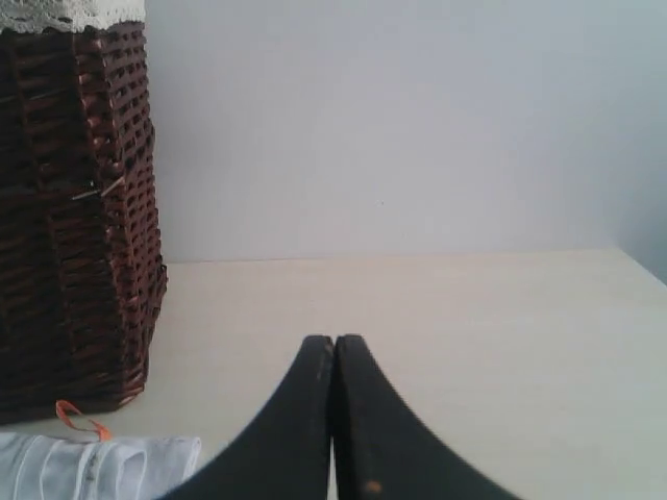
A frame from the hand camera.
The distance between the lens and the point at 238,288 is 25.6 in.
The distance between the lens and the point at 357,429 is 3.1 in.
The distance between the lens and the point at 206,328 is 22.5 in.
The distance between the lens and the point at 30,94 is 13.1 in.
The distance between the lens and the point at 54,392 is 17.5 in.
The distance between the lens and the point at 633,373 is 19.3 in.
